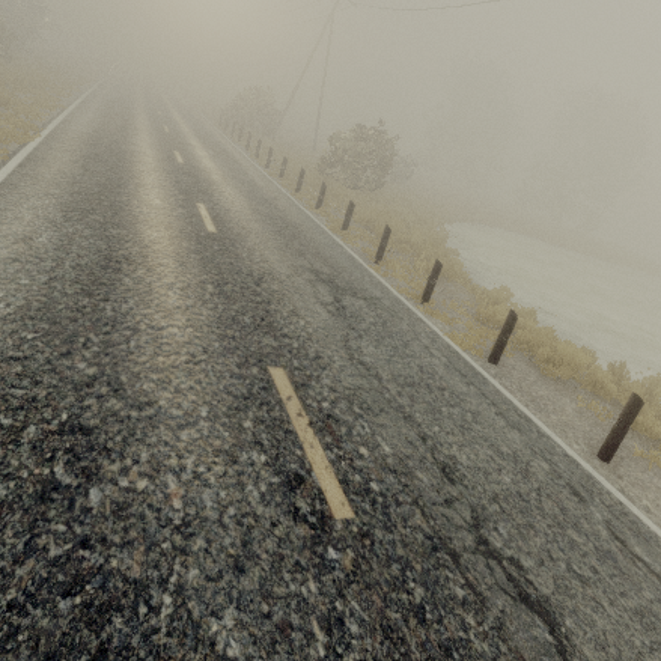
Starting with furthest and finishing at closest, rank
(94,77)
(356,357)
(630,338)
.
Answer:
(94,77)
(630,338)
(356,357)

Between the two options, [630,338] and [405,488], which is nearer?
[405,488]

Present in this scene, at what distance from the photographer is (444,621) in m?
3.22

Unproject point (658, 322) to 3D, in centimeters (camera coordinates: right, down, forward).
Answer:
(1452, -35, 1980)

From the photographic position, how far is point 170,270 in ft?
24.5

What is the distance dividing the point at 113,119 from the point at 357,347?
18.9 m

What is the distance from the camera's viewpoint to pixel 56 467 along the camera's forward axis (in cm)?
365

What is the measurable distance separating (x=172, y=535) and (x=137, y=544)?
0.68 feet

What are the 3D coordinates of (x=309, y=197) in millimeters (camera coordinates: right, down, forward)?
(-738, -5199, 18752)

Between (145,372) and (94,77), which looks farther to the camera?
(94,77)

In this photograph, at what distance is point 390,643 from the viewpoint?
2.99 m

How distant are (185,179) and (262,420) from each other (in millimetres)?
10871

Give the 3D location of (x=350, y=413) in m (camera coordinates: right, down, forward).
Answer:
(0.24, 0.87, 5.21)

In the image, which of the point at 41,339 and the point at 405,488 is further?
the point at 41,339

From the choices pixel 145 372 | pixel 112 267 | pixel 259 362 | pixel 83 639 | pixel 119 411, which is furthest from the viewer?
pixel 112 267

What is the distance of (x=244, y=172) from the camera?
18581 millimetres

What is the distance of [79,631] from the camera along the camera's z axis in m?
2.71

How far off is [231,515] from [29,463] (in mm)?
1434

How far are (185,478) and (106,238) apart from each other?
5444mm

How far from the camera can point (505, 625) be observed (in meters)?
3.30

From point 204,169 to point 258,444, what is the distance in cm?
1384

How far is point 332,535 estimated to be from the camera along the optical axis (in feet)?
11.9

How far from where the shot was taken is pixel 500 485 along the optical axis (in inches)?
189
